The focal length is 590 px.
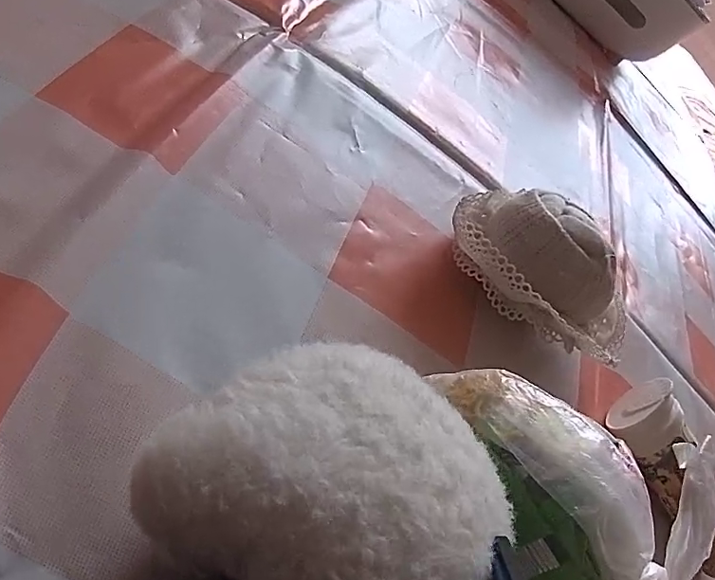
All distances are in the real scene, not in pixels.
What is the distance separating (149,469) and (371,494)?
39 millimetres

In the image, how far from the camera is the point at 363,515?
0.300 ft

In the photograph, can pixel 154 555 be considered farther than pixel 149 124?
No

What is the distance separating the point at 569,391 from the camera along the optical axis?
22.5 centimetres

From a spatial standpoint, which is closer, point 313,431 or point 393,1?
point 313,431

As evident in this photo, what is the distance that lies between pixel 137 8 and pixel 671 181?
17.76 inches

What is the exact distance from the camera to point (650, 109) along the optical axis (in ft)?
1.834

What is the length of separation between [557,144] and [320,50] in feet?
0.550

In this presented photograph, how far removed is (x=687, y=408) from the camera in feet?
0.945

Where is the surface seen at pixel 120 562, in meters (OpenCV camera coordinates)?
(-0.052, 0.056, 0.108)

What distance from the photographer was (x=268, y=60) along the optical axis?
0.225 meters

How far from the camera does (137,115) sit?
175mm

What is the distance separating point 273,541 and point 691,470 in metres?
0.093

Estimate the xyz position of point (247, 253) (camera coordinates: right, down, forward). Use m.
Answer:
(-0.032, -0.011, 0.171)

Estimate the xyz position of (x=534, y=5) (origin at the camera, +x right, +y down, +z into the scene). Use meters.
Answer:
(0.162, -0.281, 0.497)

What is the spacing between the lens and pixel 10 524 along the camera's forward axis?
100 millimetres

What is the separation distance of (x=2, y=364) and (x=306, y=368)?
72mm

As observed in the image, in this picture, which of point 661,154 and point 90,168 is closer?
point 90,168

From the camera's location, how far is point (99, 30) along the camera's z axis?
0.607 ft

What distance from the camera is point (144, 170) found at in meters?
0.166

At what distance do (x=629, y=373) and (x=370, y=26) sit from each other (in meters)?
0.220

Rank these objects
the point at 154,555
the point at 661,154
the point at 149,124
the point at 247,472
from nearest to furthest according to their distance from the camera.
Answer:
the point at 247,472
the point at 154,555
the point at 149,124
the point at 661,154

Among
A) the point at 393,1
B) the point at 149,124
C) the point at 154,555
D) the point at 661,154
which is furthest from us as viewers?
the point at 661,154
